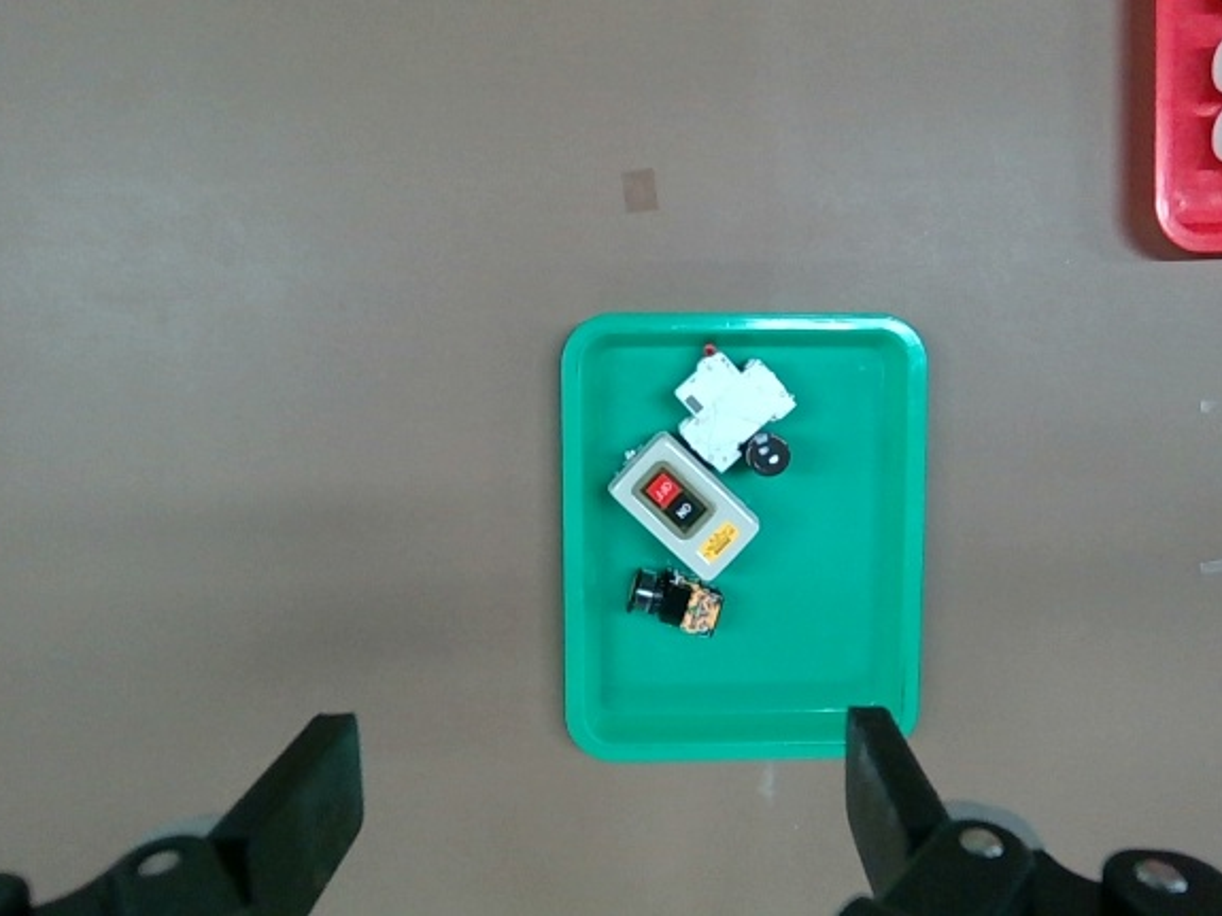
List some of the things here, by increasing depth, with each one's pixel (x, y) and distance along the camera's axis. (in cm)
- white circuit breaker: [664, 485]; 56.7 cm
- black round knob: [766, 453]; 57.5 cm
- white circuit breaker: [727, 404]; 58.3 cm
- green tray: [823, 611]; 63.1 cm

